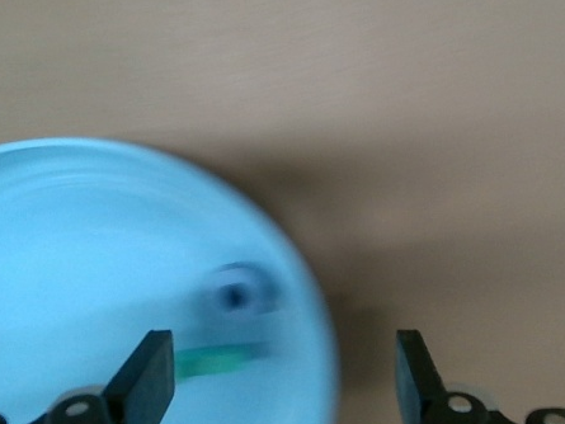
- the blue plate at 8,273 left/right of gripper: Left.
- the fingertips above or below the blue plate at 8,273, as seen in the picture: Below.
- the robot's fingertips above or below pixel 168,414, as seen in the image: Above.
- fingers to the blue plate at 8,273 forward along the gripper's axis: 4cm.
